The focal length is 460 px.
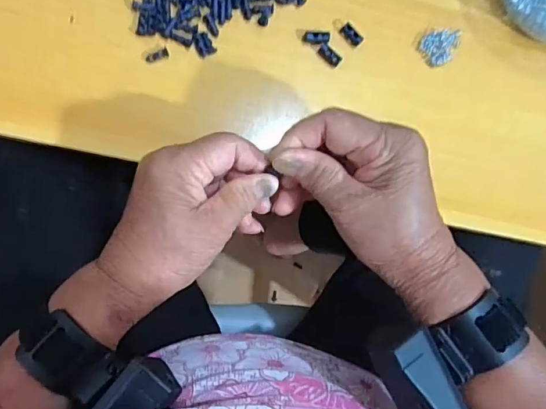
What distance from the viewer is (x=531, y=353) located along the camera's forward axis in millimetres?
280

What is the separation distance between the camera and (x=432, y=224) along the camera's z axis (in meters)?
0.28

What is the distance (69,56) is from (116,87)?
39 mm

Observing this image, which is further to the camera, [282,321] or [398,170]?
[282,321]

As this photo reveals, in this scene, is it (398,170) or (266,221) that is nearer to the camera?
(398,170)

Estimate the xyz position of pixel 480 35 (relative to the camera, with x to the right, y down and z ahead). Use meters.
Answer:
(0.157, -0.128, 0.386)

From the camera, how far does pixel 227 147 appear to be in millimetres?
282

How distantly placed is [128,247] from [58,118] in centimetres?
12.6

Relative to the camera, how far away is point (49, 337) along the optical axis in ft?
0.77

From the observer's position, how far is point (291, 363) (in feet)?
1.02

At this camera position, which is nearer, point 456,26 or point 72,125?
point 72,125

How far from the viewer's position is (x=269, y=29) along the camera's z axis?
0.35 meters

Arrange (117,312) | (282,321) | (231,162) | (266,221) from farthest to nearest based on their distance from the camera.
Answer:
(266,221), (282,321), (231,162), (117,312)

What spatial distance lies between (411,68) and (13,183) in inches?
12.73

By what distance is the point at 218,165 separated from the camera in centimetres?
28.1

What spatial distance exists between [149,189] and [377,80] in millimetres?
206

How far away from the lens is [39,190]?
13.12 inches

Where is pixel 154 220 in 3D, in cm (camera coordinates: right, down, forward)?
(-6.8, 0.9, 25.6)

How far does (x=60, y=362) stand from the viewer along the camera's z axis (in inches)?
9.33

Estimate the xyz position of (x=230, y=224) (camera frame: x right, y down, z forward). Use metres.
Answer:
(-0.026, 0.012, 0.277)

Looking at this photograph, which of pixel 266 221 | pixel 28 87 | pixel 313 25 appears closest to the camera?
pixel 28 87

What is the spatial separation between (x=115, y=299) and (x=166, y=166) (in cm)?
8.3

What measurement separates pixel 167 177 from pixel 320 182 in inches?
3.59
